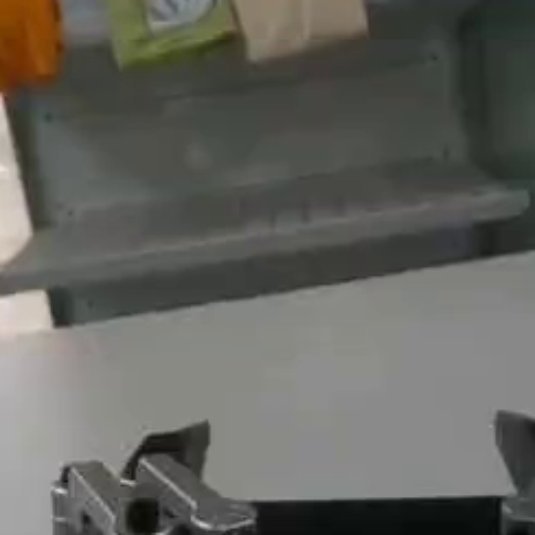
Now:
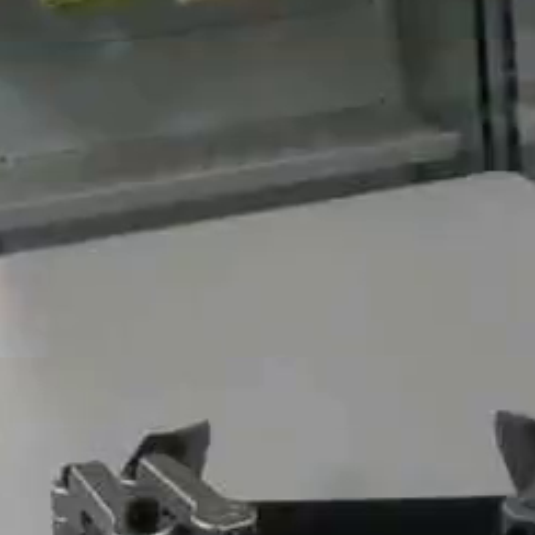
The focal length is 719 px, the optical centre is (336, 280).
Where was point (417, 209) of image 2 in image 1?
[508, 281]
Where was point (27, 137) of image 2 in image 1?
[96, 191]
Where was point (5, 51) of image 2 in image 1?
[78, 108]
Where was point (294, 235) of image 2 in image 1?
[381, 308]
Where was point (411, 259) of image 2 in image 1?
[510, 340]
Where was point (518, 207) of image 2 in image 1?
out of view
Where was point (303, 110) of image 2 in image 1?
[367, 165]
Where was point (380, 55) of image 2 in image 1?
[445, 111]
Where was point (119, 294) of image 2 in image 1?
[204, 372]
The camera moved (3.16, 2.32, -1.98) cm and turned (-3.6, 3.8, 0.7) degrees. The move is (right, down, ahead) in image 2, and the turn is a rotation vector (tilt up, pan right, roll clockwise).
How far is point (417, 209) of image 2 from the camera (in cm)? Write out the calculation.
In image 1: (508, 281)
Lens distortion: small
Without the rotation = (508, 281) rotated by (3.6, -3.8, -0.7) degrees = (458, 234)
Parallax in x = 458 − 417 = 41 px
Pixels from centre = 458 − 336 = 122 px
Depth = (focal length × move right − pixels from centre × move ahead) / parallax = (719 × 3.16 − 122 × (-1.98)) / 41 = (2272.04 − (-241.56)) / 41 = 2513.6 / 41 = 61.3 cm
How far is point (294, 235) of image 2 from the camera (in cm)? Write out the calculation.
In image 1: (381, 308)
Lens distortion: small
Without the rotation = (381, 308) rotated by (3.6, -3.8, -0.7) degrees = (333, 263)
Parallax in x = 333 − 294 = 39 px
Pixels from centre = 333 − 336 = -3 px
Depth = (focal length × move right − pixels from centre × move ahead) / parallax = (719 × 3.16 − (-3) × (-1.98)) / 39 = (2272.04 − 5.94) / 39 = 2266.1 / 39 = 58.1 cm
